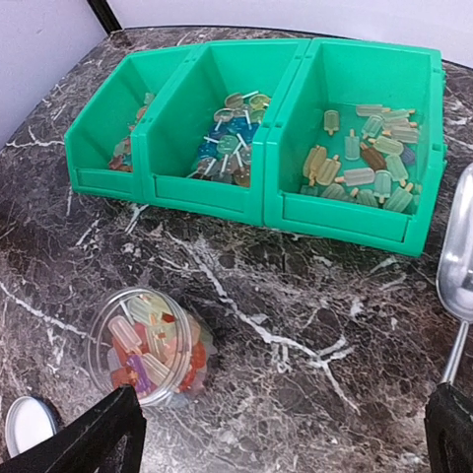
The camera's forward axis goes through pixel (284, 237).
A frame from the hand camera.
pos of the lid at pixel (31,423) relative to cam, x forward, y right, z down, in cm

(24.2, -25.9, 19.1)

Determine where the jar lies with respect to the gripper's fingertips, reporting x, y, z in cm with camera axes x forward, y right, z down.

(11.7, -9.2, 2.2)

